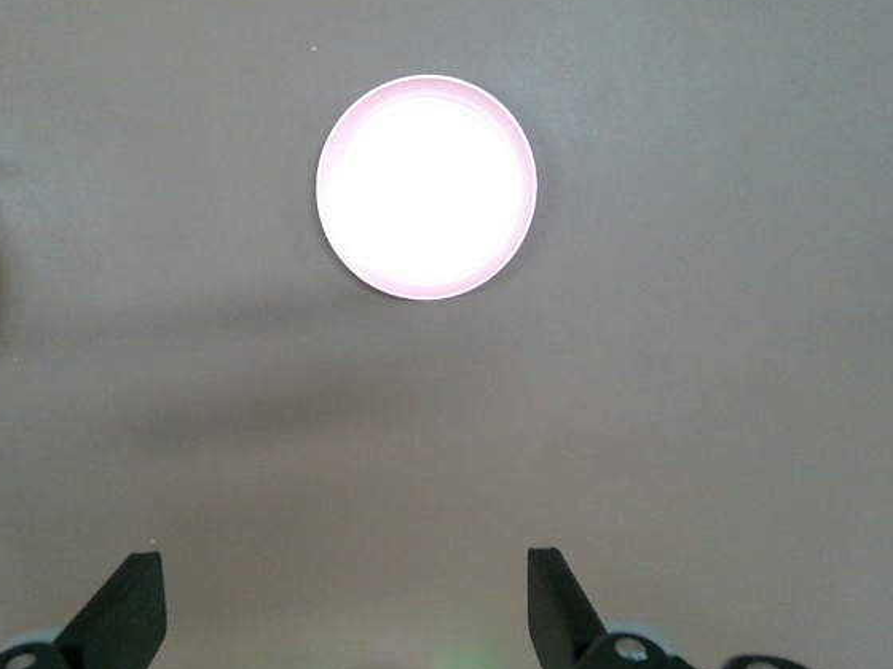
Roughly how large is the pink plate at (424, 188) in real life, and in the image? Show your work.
True size ≈ 19.7 cm
Edge pixels: (425, 75), (425, 300)
Size in pixels = 300 − 75 = 225 px
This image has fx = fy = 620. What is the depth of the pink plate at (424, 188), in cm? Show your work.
Distance = focal length × true size / size in pixels = 620 × 19.7 / 225 = 54.3 cm
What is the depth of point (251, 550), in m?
0.658
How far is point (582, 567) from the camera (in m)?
0.651
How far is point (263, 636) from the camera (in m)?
0.681
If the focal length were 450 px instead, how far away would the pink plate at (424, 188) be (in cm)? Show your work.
Distance = focal length × true size / size in pixels = 450 × 19.7 / 225 = 39.4 cm
